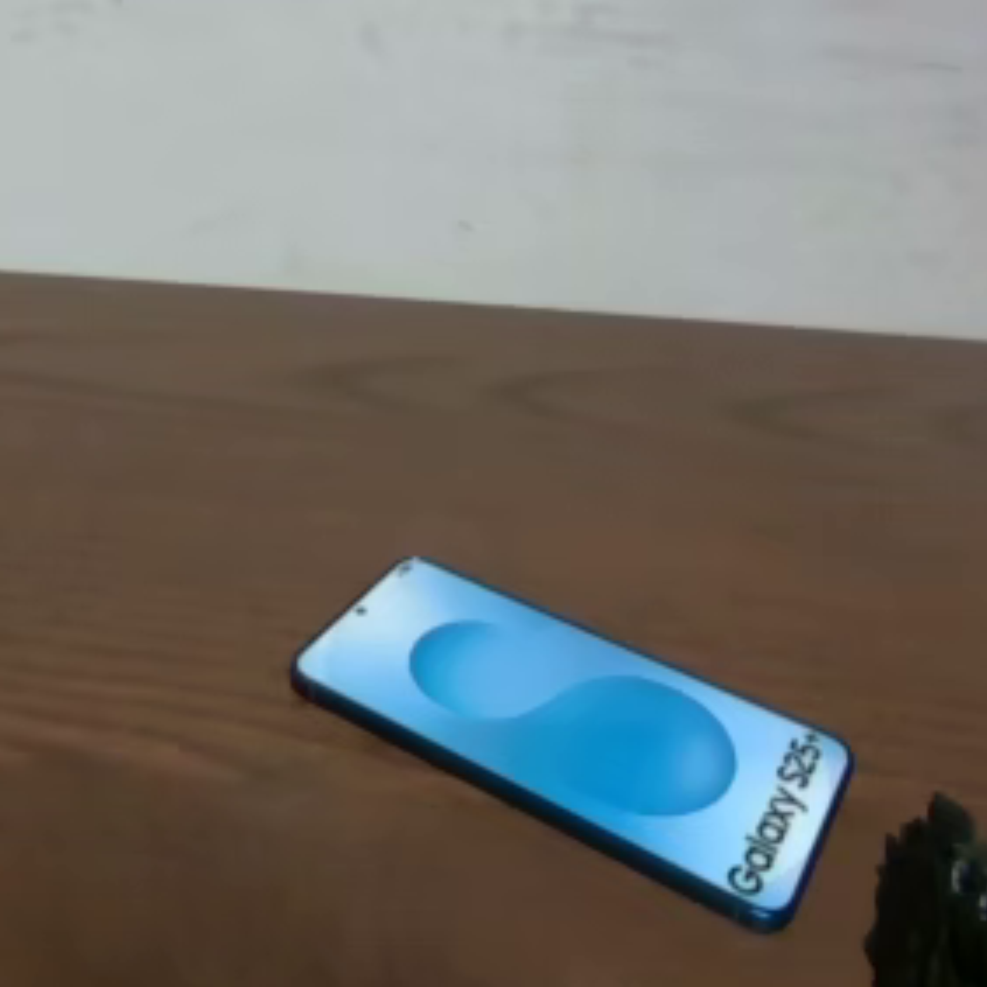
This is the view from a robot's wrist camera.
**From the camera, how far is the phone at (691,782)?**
It's roughly 32.3 centimeters from the lens.

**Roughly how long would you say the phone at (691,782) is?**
I make the phone at (691,782) about 15.7 centimeters.

